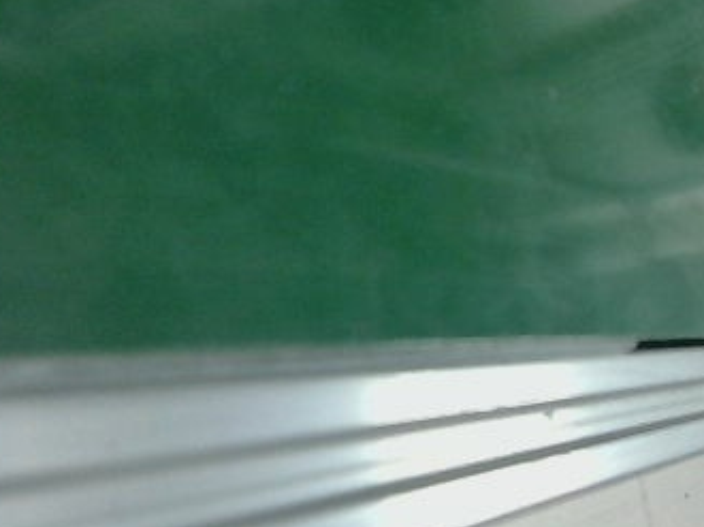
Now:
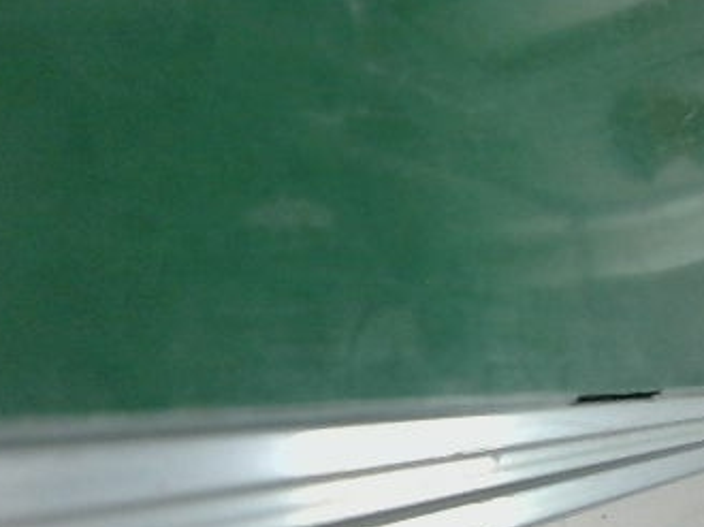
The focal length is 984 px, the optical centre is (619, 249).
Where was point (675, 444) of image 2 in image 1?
out of view
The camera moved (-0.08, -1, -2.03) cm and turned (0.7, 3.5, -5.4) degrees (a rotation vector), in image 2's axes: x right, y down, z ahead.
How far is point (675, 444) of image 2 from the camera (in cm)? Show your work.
Same point in image 1: out of view, so can't triangulate
Depth by eye ≈ 22.2 cm
